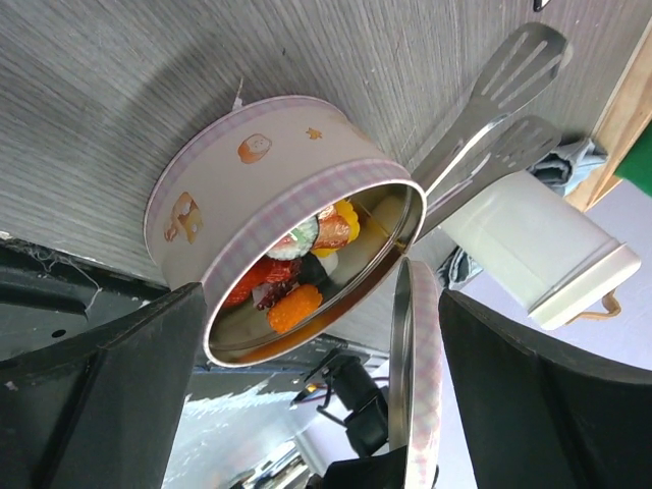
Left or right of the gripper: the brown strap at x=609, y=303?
right

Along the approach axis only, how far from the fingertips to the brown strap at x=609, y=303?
11.4 cm

